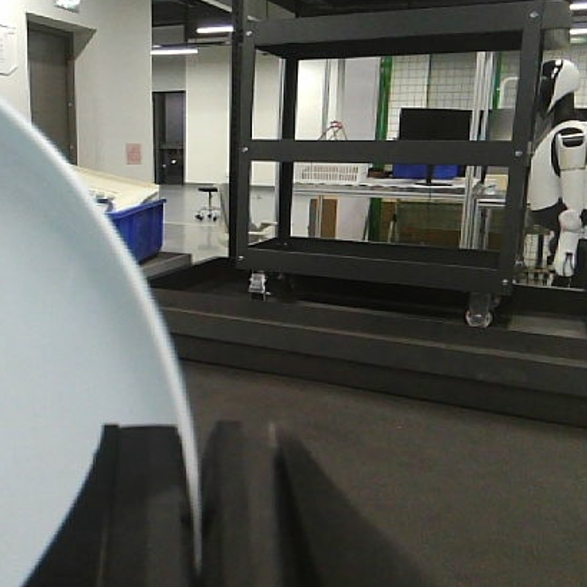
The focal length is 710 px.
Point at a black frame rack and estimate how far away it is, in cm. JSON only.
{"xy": [526, 26], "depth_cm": 153.5}
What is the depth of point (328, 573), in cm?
7.4
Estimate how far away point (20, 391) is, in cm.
16.3
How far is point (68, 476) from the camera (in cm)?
15.4
